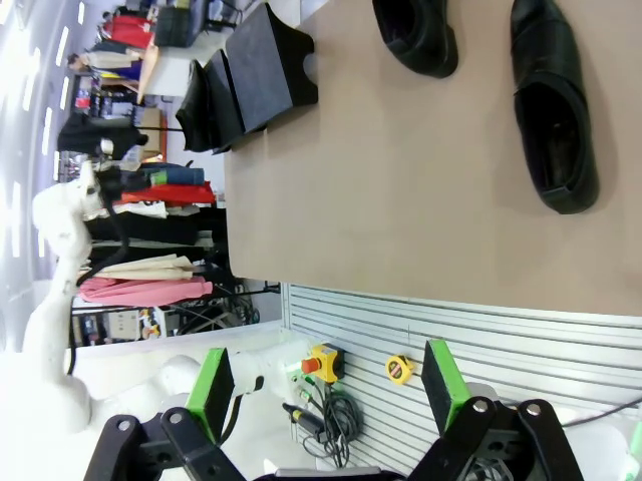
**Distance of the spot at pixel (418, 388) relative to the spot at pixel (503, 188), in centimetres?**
47.3 centimetres

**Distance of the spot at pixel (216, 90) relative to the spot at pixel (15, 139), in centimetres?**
521.7 centimetres

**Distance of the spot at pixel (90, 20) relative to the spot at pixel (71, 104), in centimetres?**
160.0 centimetres

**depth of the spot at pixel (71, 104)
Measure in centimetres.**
521.9 centimetres

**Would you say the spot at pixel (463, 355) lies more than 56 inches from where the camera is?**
no

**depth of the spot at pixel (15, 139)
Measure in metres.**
3.800 metres

